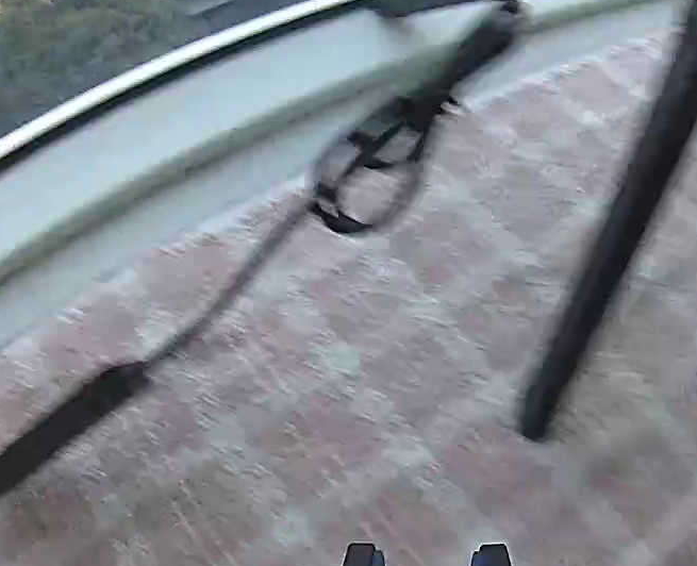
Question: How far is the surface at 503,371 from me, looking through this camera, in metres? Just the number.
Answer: 0.273

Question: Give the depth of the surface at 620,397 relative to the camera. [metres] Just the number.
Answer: 0.269

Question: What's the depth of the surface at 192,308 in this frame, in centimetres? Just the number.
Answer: 28.4

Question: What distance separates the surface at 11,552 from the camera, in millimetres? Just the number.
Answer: 227

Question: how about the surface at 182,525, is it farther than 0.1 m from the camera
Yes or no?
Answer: Yes

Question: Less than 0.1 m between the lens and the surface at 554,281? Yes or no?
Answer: No

